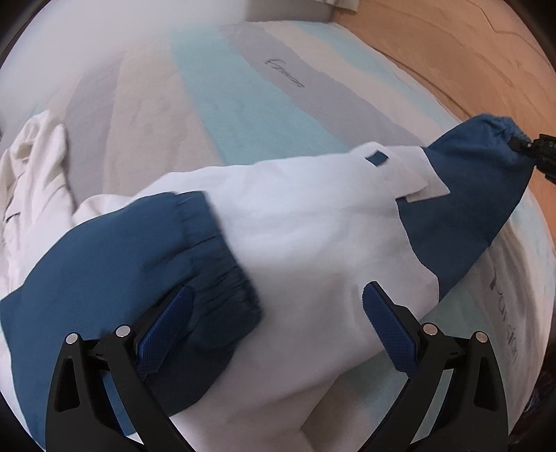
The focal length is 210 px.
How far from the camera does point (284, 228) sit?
0.150 meters

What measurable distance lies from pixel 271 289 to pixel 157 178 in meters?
0.152

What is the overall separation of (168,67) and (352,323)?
0.520m

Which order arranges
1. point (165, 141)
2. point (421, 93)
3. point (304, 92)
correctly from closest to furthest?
1. point (165, 141)
2. point (304, 92)
3. point (421, 93)

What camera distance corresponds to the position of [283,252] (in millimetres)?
142

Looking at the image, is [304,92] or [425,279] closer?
[425,279]

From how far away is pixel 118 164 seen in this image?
0.188m

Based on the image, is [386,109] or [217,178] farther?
[386,109]

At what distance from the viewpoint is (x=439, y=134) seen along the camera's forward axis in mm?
293

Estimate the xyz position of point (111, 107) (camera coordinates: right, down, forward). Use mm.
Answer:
(-283, -209, 241)

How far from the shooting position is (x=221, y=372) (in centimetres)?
11.1

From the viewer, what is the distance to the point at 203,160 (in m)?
0.200

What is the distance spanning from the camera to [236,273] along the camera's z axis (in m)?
0.128

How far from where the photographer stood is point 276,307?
5.13 inches

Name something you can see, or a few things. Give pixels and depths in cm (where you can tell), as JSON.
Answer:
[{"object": "wooden floor", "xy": [452, 52]}, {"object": "crumpled white garment", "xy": [31, 174]}, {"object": "jacket", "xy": [295, 226]}, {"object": "bed", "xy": [215, 104], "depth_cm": 25.4}]

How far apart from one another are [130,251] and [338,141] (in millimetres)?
238

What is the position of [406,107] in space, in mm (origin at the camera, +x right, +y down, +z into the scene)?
(265, -250, 328)

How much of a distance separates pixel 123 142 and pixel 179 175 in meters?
0.127
